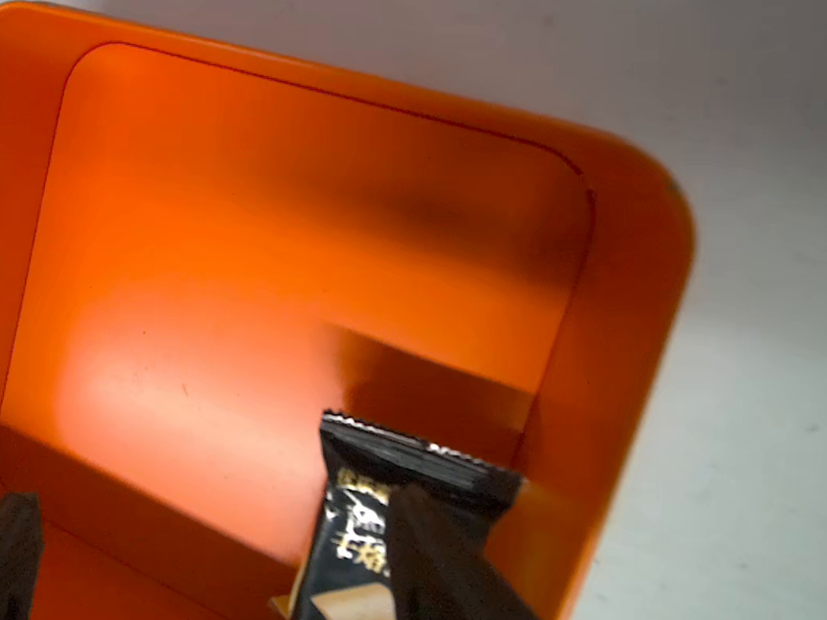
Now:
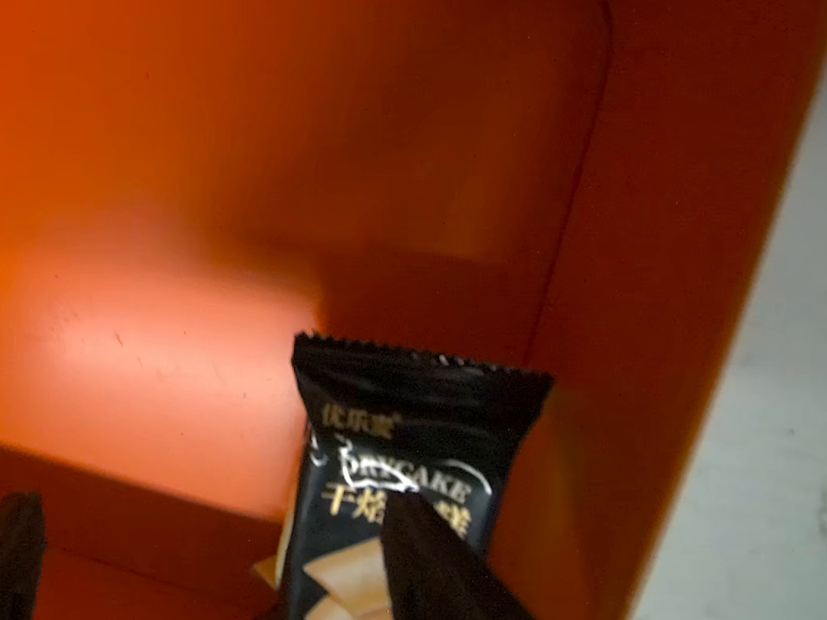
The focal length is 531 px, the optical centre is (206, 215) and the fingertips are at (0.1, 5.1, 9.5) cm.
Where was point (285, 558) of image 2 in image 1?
[297, 592]
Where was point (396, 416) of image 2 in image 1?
[395, 486]
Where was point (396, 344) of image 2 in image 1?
[402, 430]
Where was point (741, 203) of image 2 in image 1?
[647, 368]
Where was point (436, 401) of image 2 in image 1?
[428, 478]
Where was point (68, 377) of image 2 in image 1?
[140, 414]
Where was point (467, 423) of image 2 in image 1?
[452, 502]
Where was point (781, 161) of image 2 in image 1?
[669, 344]
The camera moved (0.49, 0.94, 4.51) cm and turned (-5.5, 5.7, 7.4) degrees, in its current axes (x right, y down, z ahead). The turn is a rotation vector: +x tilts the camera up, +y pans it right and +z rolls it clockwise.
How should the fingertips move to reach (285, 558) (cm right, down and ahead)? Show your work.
Match in image 1: (297, 592)
Lens distortion: small, but non-square pixels can throw off triangulation
Depth by eye ~ 13.0 cm
Right of the camera ~ 1.9 cm
Down from the camera ~ 7.8 cm
From the fingertips = (right, down, depth) - fingertips = (1.9, 7.8, 13.0) - (0.1, 5.1, 9.5) = (1.8, 2.7, 3.5) cm
Is that point where the fingertips would close? no
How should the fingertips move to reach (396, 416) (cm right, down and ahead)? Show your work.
Match in image 1: (395, 486)
Lens distortion: small
Corrected for the turn = (395, 486) rotated by (5.5, -5.7, -7.4) degrees = (359, 396)
Disparity in x = 359 - 396 = -37 px
Pixels from centre = 359 - 206 = 153 px
Depth = (focal length * move right - pixels from centre * move ahead) / disparity = (531 * 0.49 - 153 * 4.51) / (-37) = (260.19 - 690.03) / (-37) = -429.84 / (-37) = 11.6 cm
Right of the camera ~ 4.1 cm
Down from the camera ~ 4.1 cm
From the fingertips = (right, down, depth) - fingertips = (4.1, 4.1, 11.6) - (0.1, 5.1, 9.5) = (4.0, -1.0, 2.1) cm
Is that point where the fingertips would close? no
